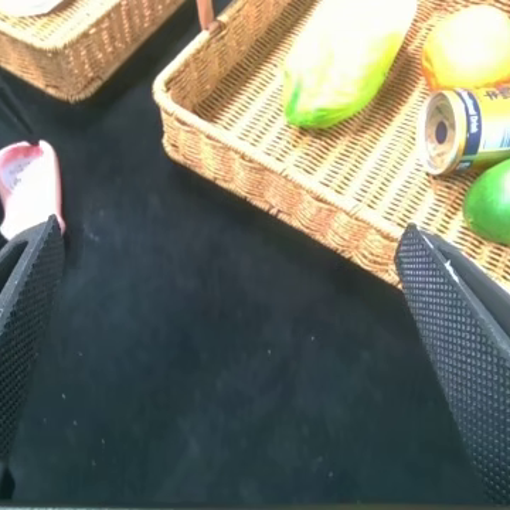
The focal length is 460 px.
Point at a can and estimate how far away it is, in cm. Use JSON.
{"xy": [483, 125], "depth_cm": 33.5}
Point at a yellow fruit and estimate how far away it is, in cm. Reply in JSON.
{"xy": [473, 43], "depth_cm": 36.8}
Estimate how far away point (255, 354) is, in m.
0.343
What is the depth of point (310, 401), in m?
0.326
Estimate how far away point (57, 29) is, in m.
0.499
